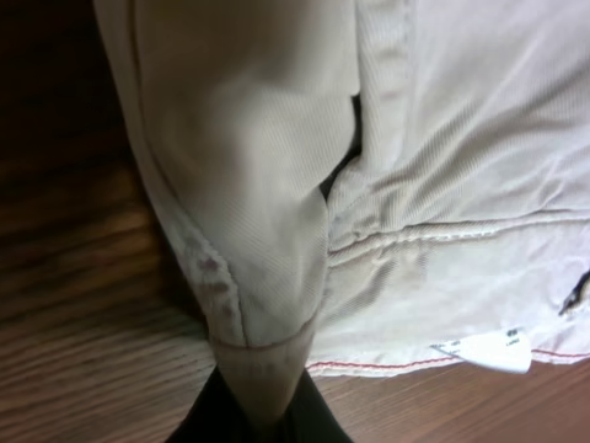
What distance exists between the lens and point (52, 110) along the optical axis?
0.189 feet

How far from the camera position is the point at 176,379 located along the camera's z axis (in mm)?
101

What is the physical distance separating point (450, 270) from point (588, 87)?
2.14 inches

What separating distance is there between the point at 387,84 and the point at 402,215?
0.034 metres

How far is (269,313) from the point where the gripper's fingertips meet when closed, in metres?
0.024

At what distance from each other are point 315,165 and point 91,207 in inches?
1.63

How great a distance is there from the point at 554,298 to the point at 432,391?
0.189 feet

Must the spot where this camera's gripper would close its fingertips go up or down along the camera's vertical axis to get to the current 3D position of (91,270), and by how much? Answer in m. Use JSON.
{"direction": "up", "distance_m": 0.025}

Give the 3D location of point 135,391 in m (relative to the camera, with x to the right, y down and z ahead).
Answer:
(-0.041, 0.043, 0.098)

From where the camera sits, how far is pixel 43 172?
62 mm

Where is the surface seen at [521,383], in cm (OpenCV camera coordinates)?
(10.5, 7.6, 19.3)

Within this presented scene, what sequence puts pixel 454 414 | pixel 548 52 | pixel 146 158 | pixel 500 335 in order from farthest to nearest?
pixel 454 414
pixel 500 335
pixel 548 52
pixel 146 158

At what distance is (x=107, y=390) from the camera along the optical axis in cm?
9.4

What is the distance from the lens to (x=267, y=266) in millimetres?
74

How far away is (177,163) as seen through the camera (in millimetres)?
64

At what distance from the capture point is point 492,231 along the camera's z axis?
115 mm

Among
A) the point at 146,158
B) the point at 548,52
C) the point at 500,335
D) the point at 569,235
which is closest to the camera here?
the point at 146,158

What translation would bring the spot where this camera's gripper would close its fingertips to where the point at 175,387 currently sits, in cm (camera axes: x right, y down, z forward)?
(-2.3, 1.0, 0.8)

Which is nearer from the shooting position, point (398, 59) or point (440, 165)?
point (398, 59)

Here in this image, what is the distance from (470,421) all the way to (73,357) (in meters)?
0.185

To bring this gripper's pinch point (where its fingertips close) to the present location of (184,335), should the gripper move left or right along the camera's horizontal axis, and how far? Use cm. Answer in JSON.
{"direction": "left", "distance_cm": 1.8}

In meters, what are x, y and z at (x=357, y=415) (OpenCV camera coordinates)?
(0.023, 0.073, 0.151)

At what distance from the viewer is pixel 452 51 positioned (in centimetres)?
8.0

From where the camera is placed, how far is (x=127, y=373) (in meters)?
0.093

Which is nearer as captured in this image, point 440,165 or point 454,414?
point 440,165

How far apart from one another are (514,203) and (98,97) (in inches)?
4.16

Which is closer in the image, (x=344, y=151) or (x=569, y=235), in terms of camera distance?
(x=344, y=151)
